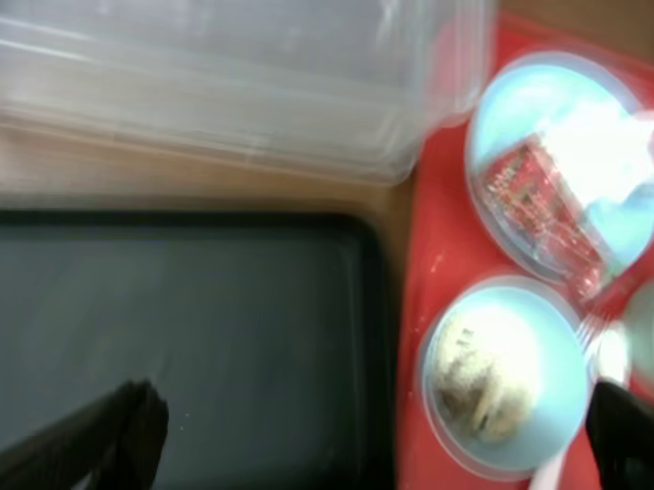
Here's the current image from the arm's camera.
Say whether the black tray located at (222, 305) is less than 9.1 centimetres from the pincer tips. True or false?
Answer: false
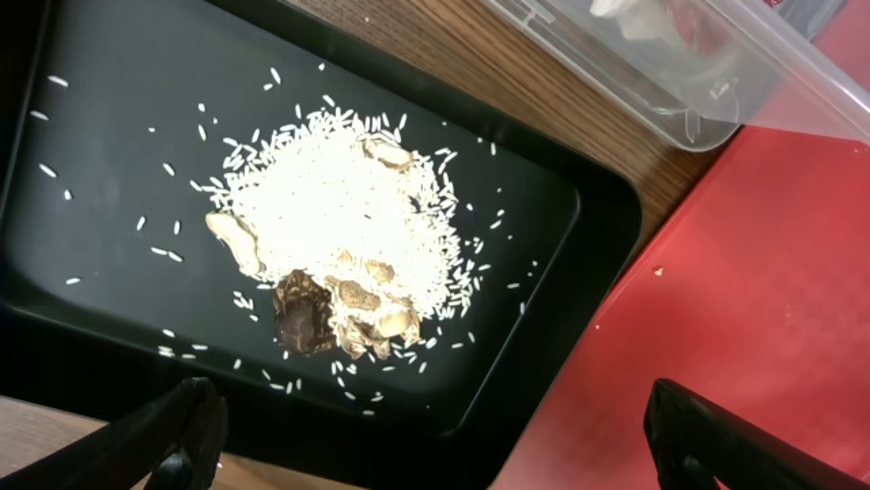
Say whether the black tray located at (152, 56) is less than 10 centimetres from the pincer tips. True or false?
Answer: false
